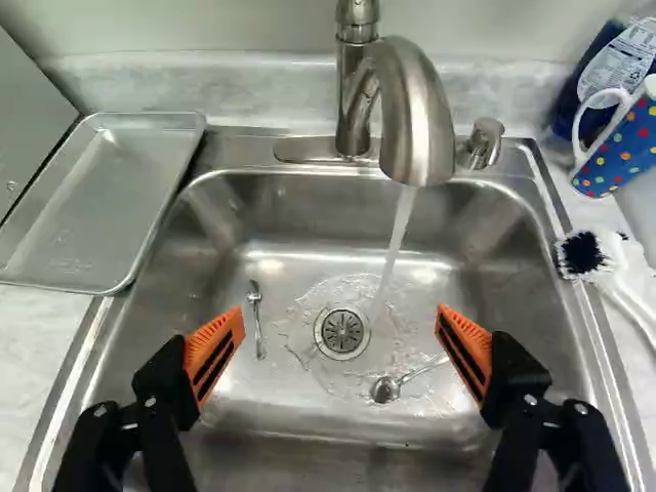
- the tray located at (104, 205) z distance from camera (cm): 36.5
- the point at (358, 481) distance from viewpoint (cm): 33.9
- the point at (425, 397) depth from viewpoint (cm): 43.8
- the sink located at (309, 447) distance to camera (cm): 38.4
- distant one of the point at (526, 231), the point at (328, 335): point at (328, 335)
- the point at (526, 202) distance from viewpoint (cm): 36.1
